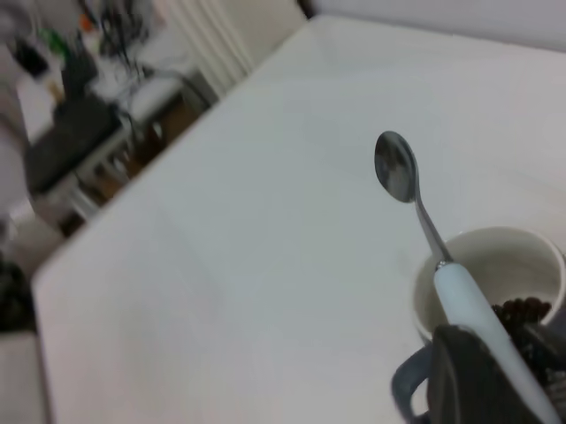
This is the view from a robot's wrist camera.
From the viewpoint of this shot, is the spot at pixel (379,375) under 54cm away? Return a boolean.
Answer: true
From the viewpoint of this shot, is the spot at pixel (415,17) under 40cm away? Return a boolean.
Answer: false
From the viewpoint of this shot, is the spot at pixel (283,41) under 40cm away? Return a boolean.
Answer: false
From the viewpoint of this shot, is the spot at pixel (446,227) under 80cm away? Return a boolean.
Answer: true
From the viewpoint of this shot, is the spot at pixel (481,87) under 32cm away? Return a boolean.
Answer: false
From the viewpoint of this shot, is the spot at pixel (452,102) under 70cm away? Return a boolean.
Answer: true
